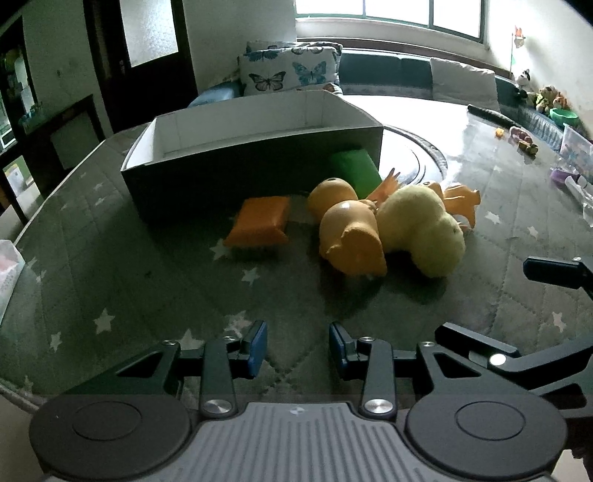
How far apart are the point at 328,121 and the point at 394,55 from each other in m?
1.74

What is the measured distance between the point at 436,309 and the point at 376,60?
196.2 centimetres

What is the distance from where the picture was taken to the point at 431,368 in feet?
0.24

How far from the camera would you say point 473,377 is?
0.07 meters

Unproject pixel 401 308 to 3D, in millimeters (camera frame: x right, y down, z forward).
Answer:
(75, 35, 189)

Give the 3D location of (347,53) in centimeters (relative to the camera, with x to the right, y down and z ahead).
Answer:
(33.1, -139.4, 145.5)

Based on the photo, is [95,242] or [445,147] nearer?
[95,242]

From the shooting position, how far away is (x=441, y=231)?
0.18m

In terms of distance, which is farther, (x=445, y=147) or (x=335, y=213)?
(x=445, y=147)

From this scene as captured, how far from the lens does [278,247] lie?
238mm

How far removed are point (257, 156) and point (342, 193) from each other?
3.72 inches

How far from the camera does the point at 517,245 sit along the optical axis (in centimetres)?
22.3

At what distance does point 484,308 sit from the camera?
18.0 cm

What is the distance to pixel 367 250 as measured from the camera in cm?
18.0

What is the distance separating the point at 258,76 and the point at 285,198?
155.4 centimetres

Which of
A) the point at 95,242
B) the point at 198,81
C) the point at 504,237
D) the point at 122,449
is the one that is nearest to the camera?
the point at 122,449

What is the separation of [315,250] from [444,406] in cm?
18.5

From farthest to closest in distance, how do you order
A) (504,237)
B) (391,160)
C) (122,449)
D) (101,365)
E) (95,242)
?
1. (391,160)
2. (95,242)
3. (504,237)
4. (101,365)
5. (122,449)

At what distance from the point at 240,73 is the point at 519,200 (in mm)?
1690

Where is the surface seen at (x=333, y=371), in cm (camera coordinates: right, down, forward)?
(2.1, 6.9, 16.2)

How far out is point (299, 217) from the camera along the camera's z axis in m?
0.27

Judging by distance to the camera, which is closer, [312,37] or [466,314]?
[466,314]

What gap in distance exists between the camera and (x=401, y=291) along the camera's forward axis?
0.651 feet
